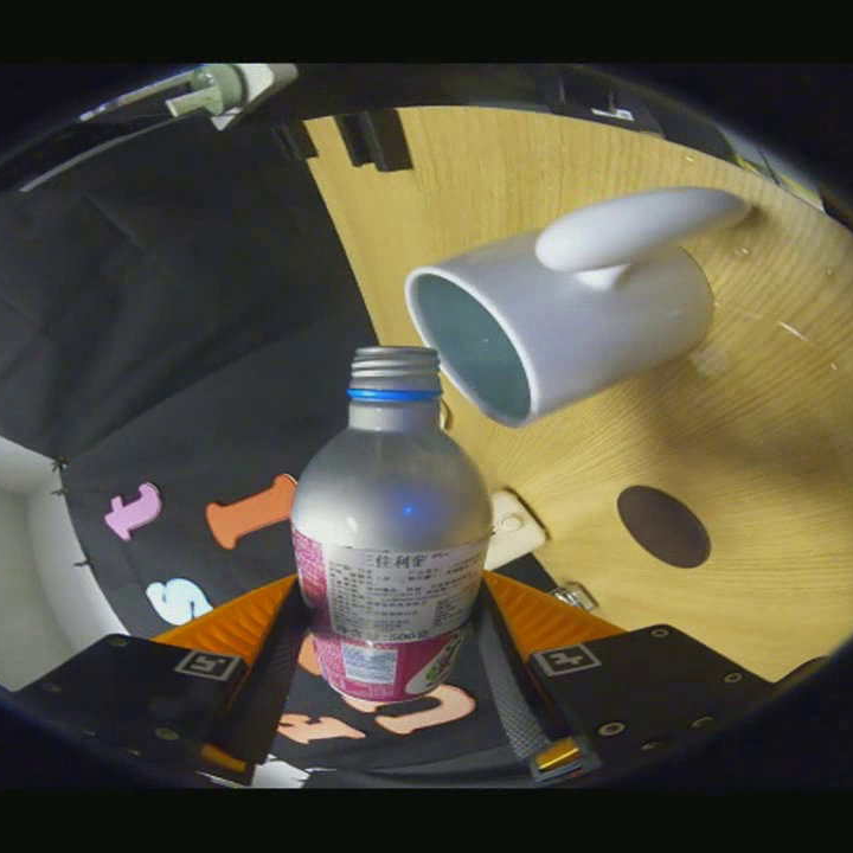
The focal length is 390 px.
In this picture, how far from the camera is the dark round coaster? I need it in inches. Digits only.
8.2
The silver bottle: how wide? I need it in inches. Digits only.
2.3
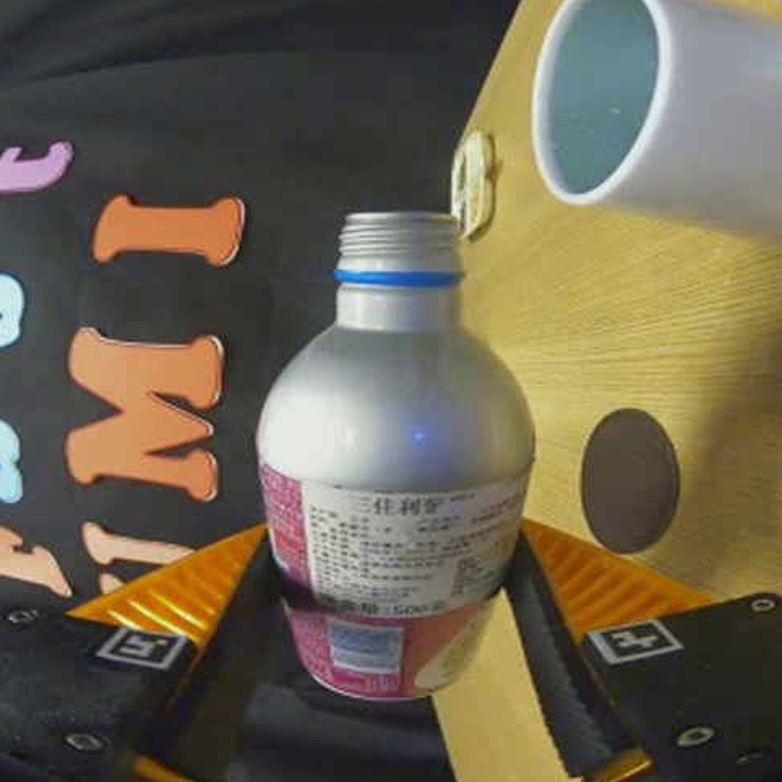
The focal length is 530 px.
In this picture, how far from the camera is the white mug? I need it in inches. Digits only.
3.1
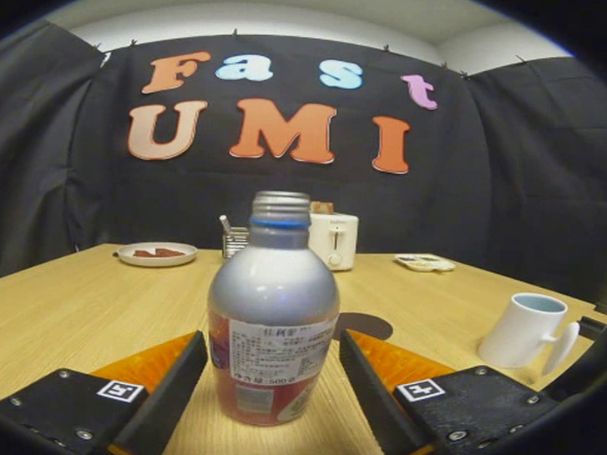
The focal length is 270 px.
In this picture, how far from the camera is the silver bottle? I need it in inches. Digits only.
4.7
